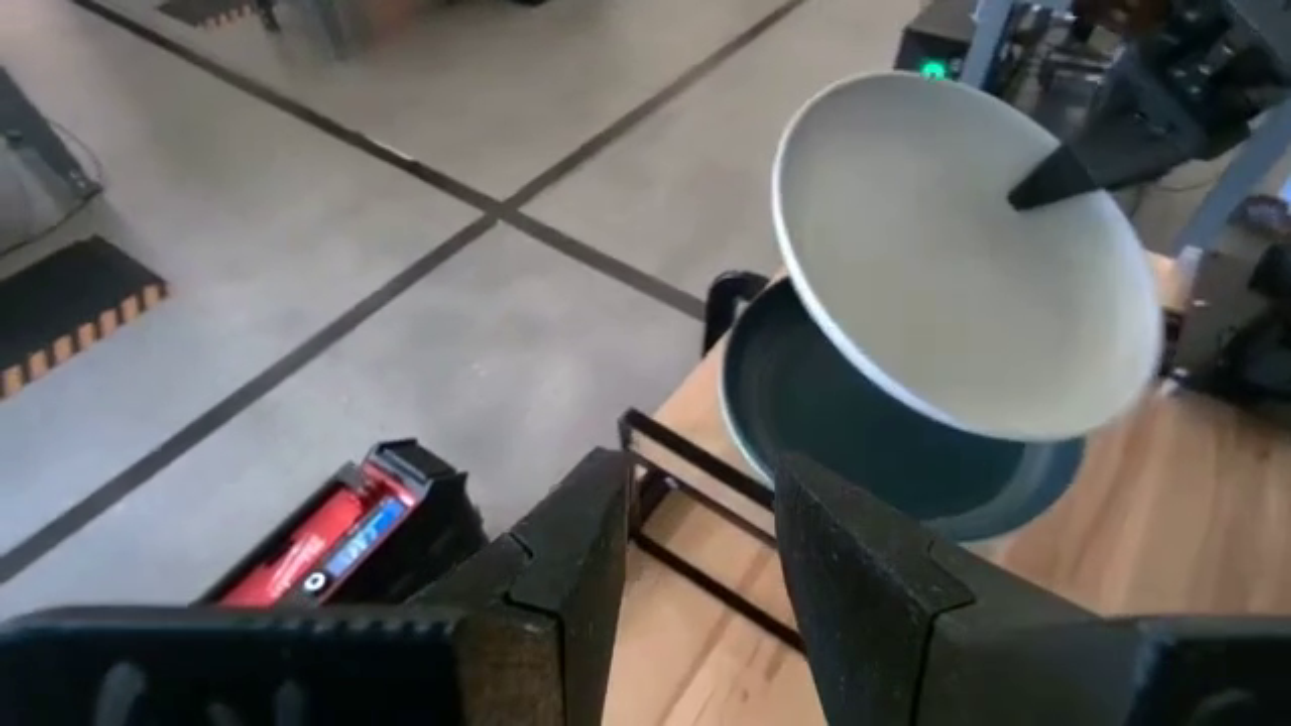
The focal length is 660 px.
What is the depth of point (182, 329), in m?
1.93
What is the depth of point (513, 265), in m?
2.08
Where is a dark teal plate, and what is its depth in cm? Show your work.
Location: (971, 482)
Edge pixels: (726, 353), (1031, 518)
Size in the image = √((1031 - 726)² + (518 - 353)²) = 347 px
Actual size ≈ 18.0 cm
Depth = focal length · actual size / size in the image = 660 · 18.0 / 347 = 34.2 cm
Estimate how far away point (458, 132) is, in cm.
262.5
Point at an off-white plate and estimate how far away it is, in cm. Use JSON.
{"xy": [983, 301], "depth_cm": 32.4}
